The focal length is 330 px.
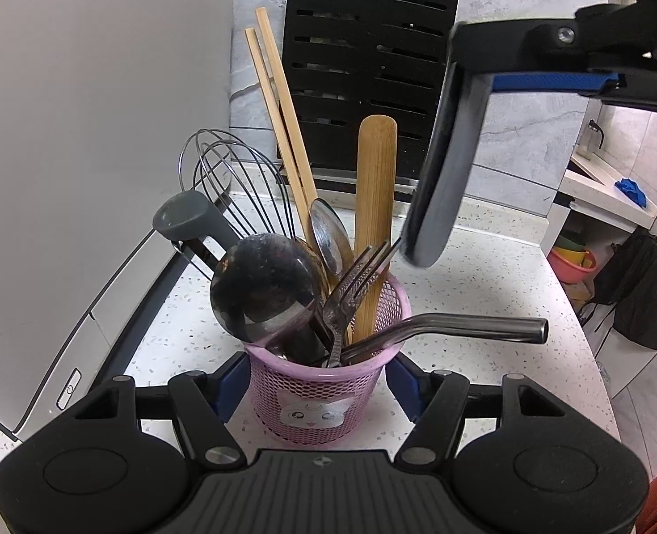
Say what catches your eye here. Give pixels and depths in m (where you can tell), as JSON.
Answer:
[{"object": "whisk", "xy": [230, 177], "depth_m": 0.399}, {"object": "counter", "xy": [520, 293], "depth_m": 0.330}, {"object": "dark ladle", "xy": [266, 288], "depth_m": 0.092}, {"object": "wooden spatula", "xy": [375, 195], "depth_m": 0.159}, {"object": "pink mesh basket", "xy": [320, 409]}, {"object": "bent metal straw", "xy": [454, 329]}]

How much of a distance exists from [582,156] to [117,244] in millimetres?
1736

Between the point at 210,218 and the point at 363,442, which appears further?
the point at 363,442

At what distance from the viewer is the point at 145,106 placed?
18.7cm

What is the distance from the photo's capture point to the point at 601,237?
1031 mm

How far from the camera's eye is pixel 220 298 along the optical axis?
0.092 meters

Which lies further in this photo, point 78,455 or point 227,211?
point 227,211

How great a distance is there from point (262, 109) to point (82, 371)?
1.079 feet

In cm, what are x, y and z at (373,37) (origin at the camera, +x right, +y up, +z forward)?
(4.3, 21.6, 25.8)

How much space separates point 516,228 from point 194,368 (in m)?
0.420

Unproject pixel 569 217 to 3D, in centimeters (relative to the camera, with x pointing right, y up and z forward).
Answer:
(88.8, 19.1, 98.6)

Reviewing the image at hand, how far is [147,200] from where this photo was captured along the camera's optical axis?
223 mm

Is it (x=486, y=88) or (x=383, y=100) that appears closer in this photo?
(x=486, y=88)

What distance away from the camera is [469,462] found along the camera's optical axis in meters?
0.054

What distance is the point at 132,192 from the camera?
0.200m

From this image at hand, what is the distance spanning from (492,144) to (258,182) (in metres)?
0.300

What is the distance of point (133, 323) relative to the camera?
233mm

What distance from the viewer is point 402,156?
33.2cm
